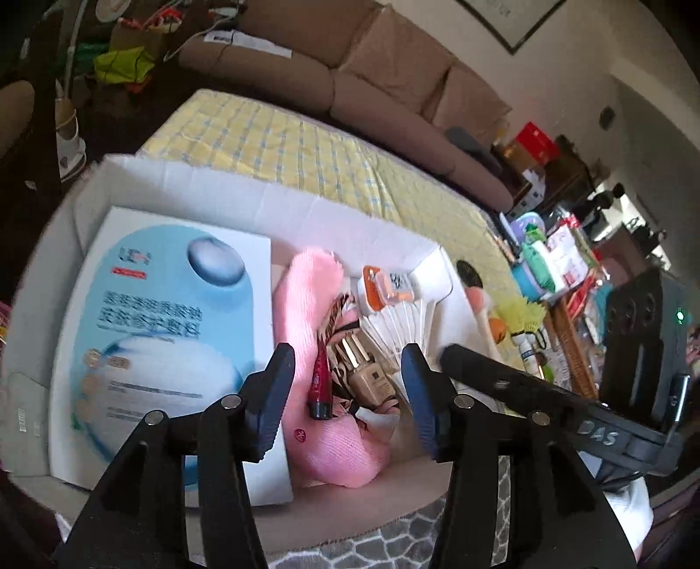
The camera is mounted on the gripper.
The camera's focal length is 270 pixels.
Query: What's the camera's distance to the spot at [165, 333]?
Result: It's about 0.12 meters away.
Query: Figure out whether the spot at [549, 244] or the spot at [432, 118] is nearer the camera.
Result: The spot at [549, 244] is closer.
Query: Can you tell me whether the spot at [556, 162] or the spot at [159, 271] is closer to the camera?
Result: Should be the spot at [159, 271].
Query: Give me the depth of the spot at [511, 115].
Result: It's 1.62 meters away.
